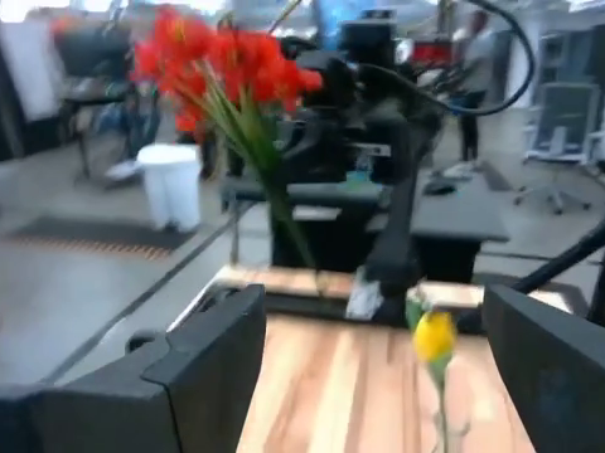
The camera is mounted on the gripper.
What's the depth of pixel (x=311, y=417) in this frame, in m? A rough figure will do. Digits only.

0.57

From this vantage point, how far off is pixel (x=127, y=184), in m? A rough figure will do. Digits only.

4.53

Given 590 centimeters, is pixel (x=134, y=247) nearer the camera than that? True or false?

true

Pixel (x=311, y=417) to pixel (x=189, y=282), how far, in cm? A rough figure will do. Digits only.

219

